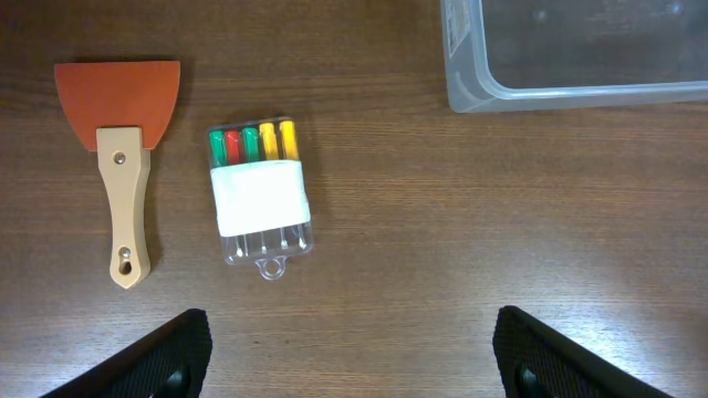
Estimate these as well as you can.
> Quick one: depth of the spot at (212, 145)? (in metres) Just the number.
0.288
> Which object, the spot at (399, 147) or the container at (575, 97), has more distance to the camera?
spot at (399, 147)
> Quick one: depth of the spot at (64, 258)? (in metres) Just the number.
0.299
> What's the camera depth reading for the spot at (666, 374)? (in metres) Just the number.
0.322
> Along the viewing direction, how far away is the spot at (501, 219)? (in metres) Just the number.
0.313
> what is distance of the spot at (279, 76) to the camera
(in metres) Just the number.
0.303
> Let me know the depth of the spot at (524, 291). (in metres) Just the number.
0.315
